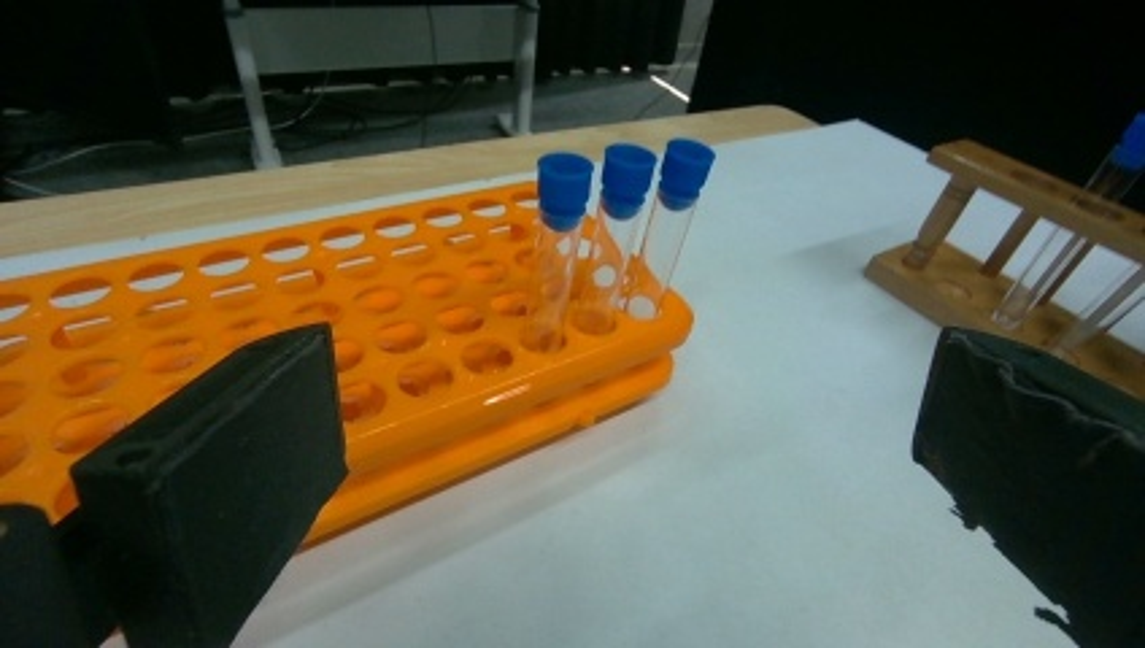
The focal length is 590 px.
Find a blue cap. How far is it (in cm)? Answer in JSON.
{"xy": [630, 160], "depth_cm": 18.4}
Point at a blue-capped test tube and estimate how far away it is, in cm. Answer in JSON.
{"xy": [563, 168], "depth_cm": 17.3}
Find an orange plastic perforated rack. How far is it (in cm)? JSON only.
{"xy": [406, 274], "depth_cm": 23.2}
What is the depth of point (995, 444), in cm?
7.1
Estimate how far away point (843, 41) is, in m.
1.218
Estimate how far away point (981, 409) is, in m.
0.073
